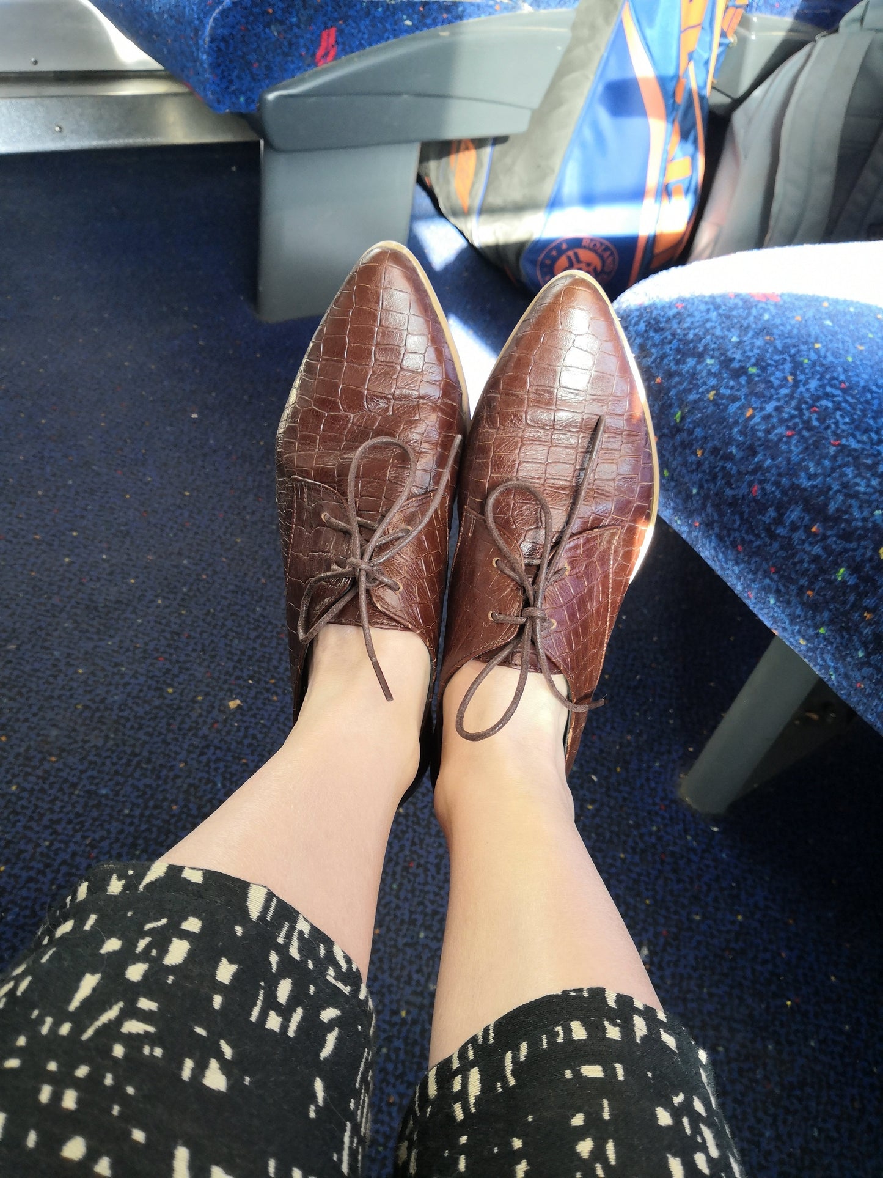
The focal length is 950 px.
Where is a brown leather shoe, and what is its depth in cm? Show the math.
Position in the image: (370, 463)
Edges: (393, 246), (421, 769)
Apparent span = √((421 − 393)² + (769 − 246)²) = 524 px
Physical span ≈ 25.1 cm
Distance from the camera = focal length × physical span / apparent span = 950 × 25.1 / 524 = 45.5 cm
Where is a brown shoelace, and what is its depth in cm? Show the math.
Position in the image: (531, 592)
Edges: (491, 735), (599, 417)
Apparent span = √((599 − 491)² + (735 − 417)²) = 336 px
Physical span ≈ 14.8 cm
Distance from the camera = focal length × physical span / apparent span = 950 × 14.8 / 336 = 41.8 cm
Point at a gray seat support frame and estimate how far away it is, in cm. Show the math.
Position in the image: (381, 142)
Edges: (258, 274), (569, 10)
Apparent span = √((569 − 258)² + (274 − 10)²) = 408 px
Physical span ≈ 26.0 cm
Distance from the camera = focal length × physical span / apparent span = 950 × 26.0 / 408 = 60.5 cm
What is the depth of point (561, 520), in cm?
43.6
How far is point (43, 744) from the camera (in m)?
0.46
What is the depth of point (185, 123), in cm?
82.6
